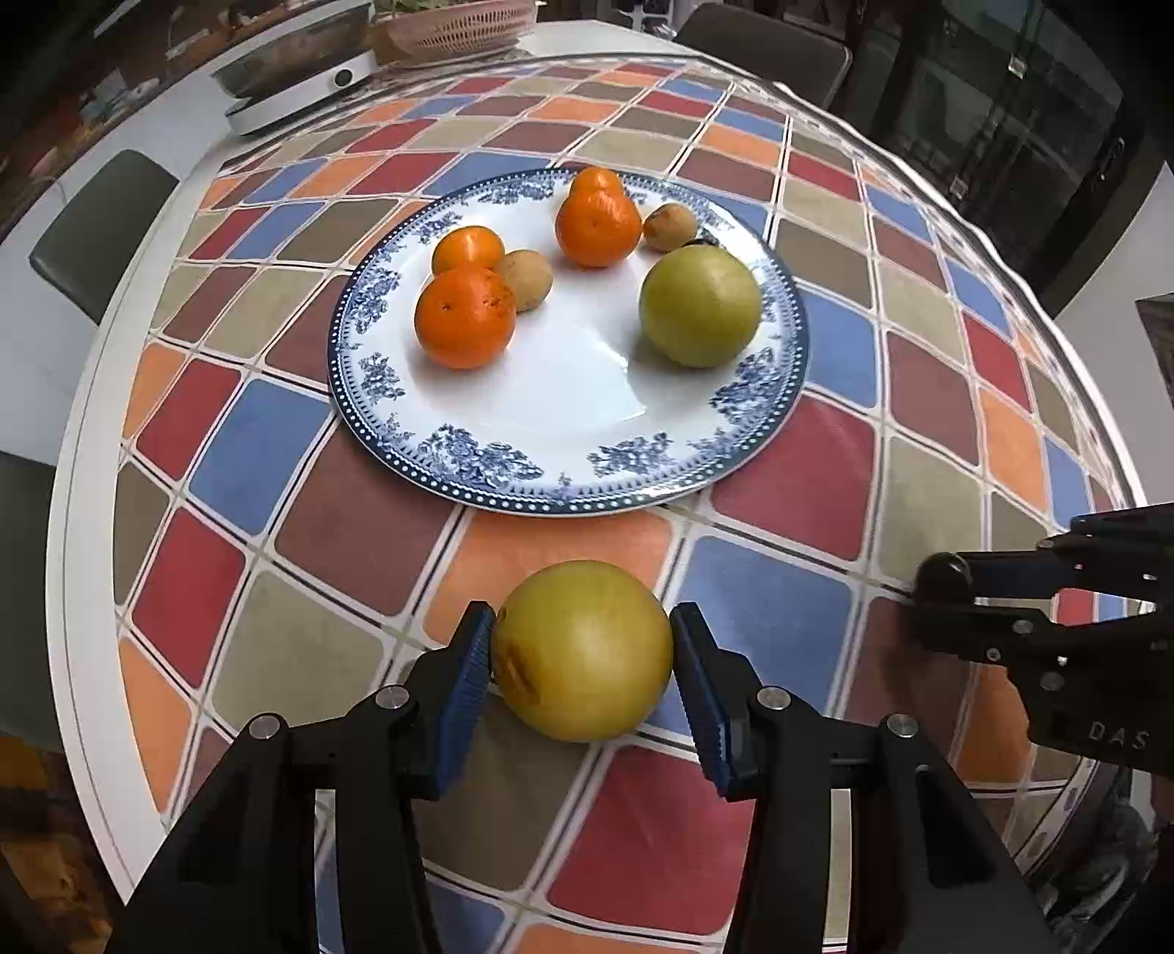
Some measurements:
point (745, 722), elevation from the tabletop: 6.8 cm.
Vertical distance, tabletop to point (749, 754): 7.0 cm.
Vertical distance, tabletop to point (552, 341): 0.0 cm.
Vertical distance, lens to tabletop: 14.7 cm.
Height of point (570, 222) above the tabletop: 3.0 cm.
